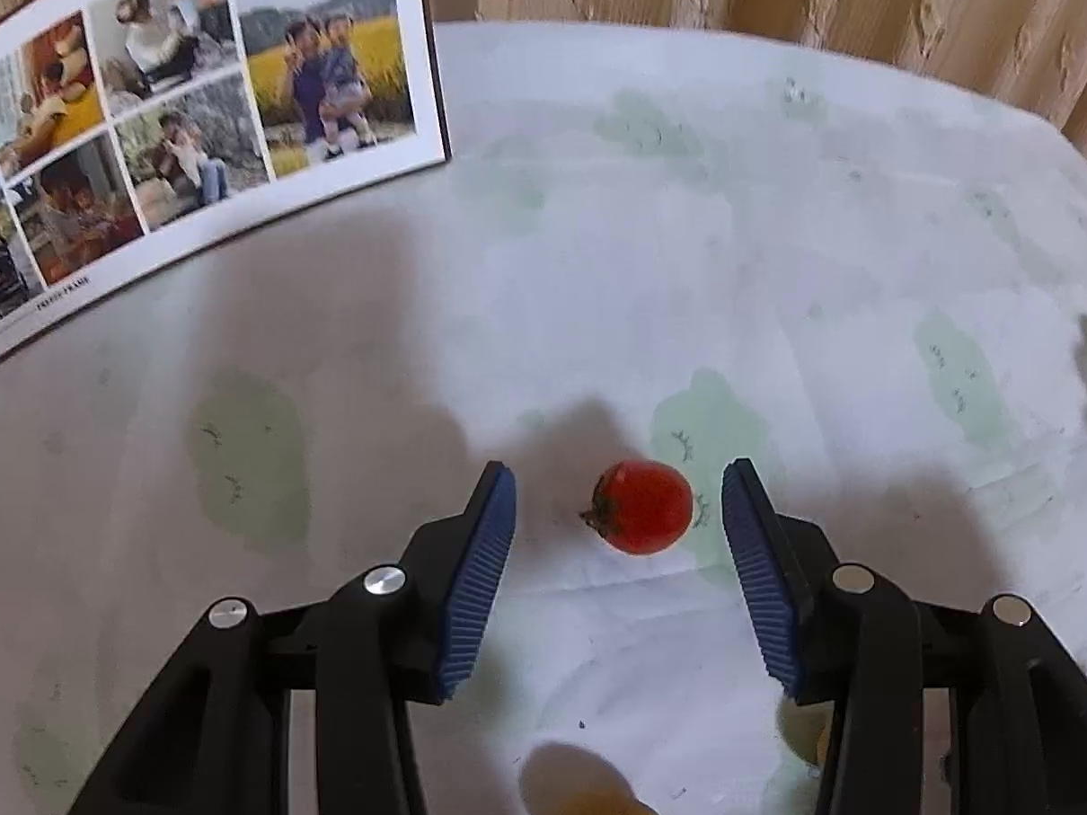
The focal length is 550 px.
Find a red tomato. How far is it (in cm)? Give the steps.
Pixel: (641, 508)
Endpoints: (596, 484), (687, 528)
Apparent span = √((687 - 596)² + (528 - 484)²) = 101 px
Real span ≈ 2.8 cm
Depth = focal length · real span / apparent span = 550 · 2.8 / 101 = 15.2 cm
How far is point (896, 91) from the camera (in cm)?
34.5
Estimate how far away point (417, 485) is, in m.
0.150
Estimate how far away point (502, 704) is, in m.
0.117
